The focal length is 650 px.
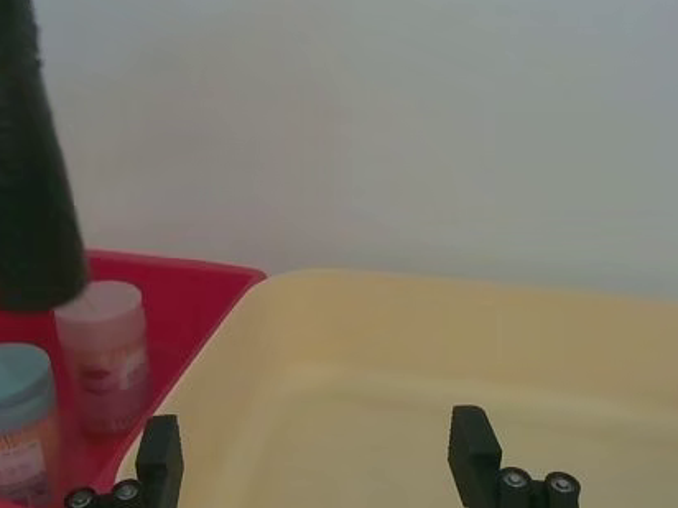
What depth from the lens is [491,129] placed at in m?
0.447

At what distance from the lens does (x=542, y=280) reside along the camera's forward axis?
1.571ft

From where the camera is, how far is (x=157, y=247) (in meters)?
0.518

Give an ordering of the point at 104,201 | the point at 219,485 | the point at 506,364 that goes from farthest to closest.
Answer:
the point at 104,201 → the point at 506,364 → the point at 219,485

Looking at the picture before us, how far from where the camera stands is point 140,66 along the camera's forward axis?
0.472m

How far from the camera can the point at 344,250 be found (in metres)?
0.495

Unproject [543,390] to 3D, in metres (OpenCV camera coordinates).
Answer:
(0.127, 0.085, 0.409)

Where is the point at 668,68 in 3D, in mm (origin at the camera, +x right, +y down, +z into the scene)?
(199, -113, 412)

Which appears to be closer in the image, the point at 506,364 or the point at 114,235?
the point at 506,364

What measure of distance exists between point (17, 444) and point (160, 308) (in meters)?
0.174

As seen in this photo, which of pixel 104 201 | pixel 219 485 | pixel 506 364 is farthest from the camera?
pixel 104 201

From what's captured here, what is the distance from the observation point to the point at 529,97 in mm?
434

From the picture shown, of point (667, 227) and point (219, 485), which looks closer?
point (219, 485)

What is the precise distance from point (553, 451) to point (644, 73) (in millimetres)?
237

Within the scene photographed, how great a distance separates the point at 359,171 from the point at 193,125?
129mm

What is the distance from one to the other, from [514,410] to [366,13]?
10.61 inches

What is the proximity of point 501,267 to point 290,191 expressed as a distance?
164mm

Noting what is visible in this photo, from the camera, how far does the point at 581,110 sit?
1.417ft

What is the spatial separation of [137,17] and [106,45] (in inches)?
1.33

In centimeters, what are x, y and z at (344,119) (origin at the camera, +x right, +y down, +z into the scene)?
(0.3, -9.4, 46.1)

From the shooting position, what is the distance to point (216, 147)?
484 mm

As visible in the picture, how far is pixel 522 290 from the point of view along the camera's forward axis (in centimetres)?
40.5

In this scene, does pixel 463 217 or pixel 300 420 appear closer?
pixel 300 420
